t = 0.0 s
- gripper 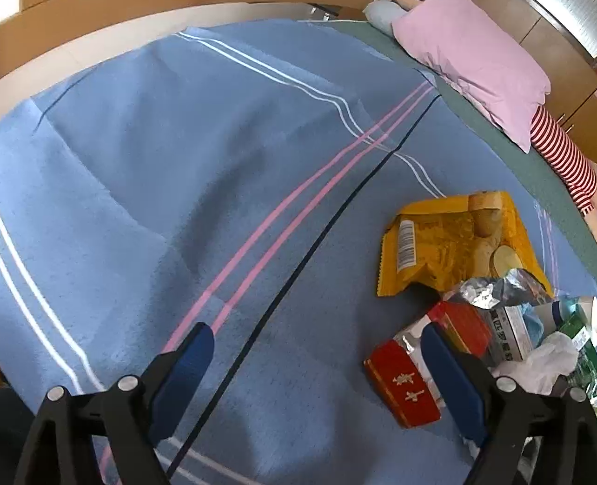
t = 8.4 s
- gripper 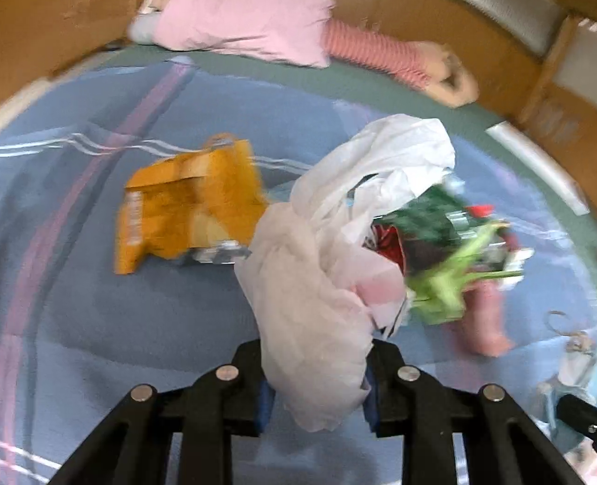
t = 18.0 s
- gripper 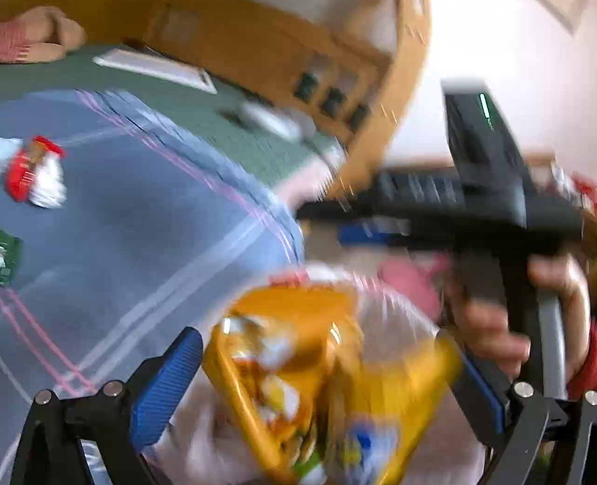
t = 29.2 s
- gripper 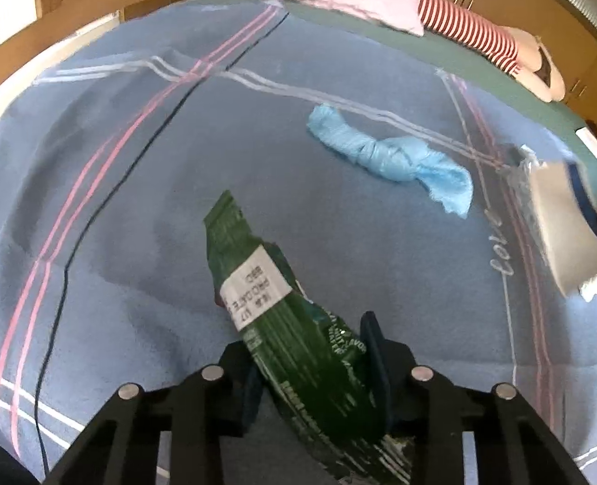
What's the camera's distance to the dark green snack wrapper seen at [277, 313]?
Close to 8.8 cm.
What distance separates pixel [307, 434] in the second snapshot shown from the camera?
14.0 cm or so.
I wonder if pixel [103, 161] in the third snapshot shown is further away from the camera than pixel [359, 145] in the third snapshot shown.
no
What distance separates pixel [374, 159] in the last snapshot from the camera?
Its depth is about 19.2 cm.
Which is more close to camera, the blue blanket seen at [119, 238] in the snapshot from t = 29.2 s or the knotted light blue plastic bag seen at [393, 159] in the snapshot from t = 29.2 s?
The blue blanket, it seems.
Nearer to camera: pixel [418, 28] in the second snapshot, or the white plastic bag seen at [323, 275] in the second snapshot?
Closer: the white plastic bag seen at [323, 275] in the second snapshot
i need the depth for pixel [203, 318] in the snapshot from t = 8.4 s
I'd estimate 17.5 cm.
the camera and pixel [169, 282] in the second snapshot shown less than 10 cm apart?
no
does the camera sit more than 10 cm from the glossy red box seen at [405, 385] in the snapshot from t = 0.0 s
yes
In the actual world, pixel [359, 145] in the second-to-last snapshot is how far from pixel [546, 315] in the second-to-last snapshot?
Best guess: 71.5 cm.
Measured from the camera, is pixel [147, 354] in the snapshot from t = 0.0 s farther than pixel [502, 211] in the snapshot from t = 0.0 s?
no
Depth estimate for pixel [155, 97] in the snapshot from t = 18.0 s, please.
Close to 63.0 cm.
